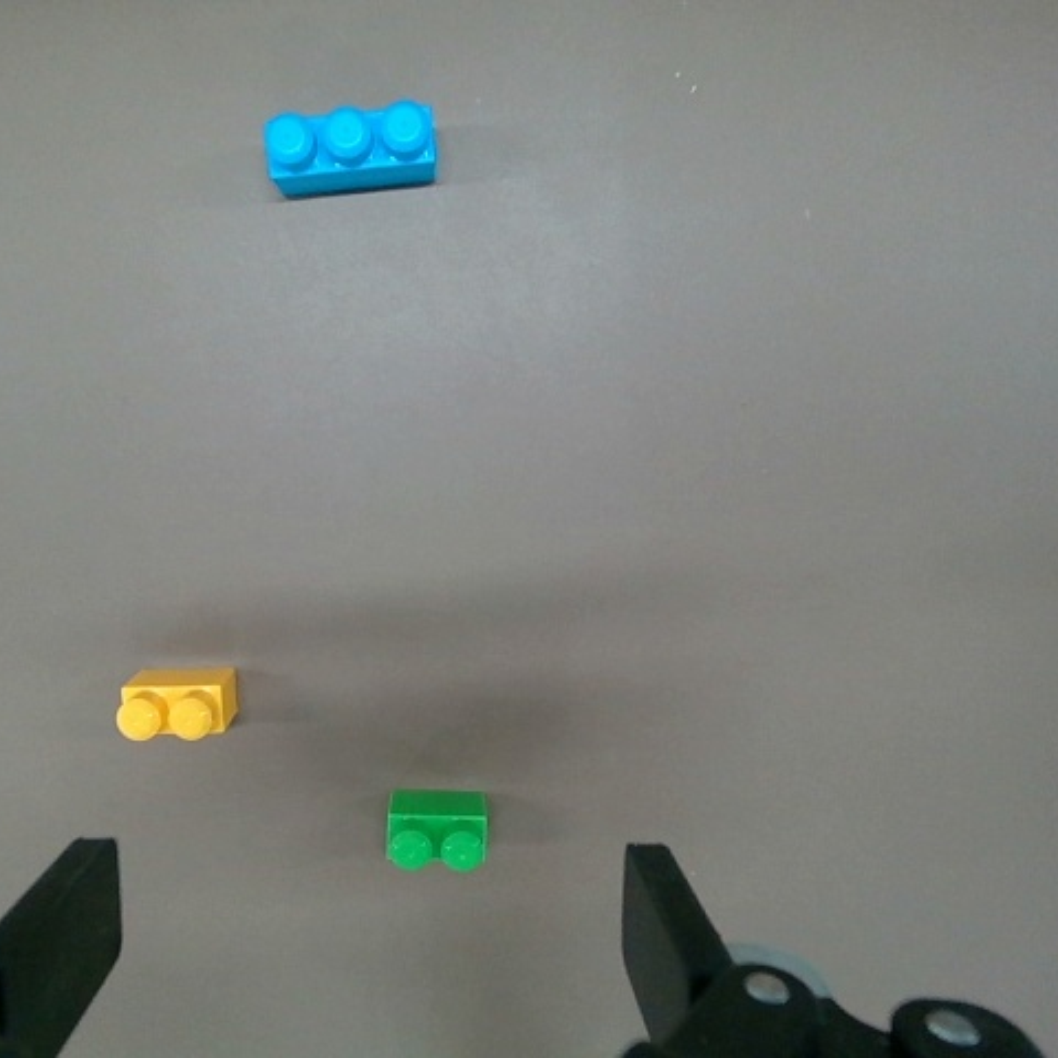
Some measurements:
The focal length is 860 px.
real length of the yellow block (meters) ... 0.069
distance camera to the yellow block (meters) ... 0.514
